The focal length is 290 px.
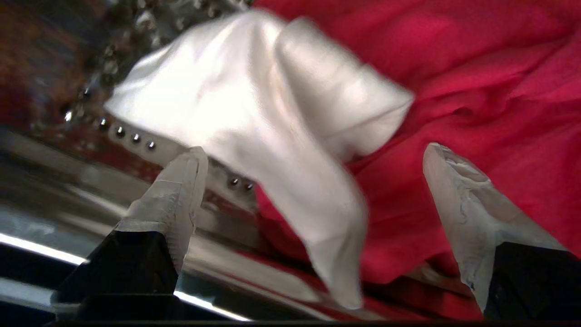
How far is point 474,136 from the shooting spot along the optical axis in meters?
0.181

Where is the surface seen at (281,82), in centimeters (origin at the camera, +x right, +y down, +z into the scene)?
(-0.5, -3.8, 13.8)

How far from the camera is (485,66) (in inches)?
7.27

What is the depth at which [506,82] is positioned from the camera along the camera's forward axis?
0.185 metres

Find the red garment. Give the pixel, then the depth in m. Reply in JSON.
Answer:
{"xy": [476, 68], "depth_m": 0.185}

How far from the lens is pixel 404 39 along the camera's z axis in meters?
0.204

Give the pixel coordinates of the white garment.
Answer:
(254,109)

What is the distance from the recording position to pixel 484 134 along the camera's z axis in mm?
180

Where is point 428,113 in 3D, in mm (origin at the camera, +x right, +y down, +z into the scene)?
(87, -32, 185)

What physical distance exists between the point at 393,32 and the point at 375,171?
10.3cm

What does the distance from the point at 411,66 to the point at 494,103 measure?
0.058 m

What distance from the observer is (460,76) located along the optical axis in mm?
186

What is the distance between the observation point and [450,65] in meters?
0.200

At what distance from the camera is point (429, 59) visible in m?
0.202
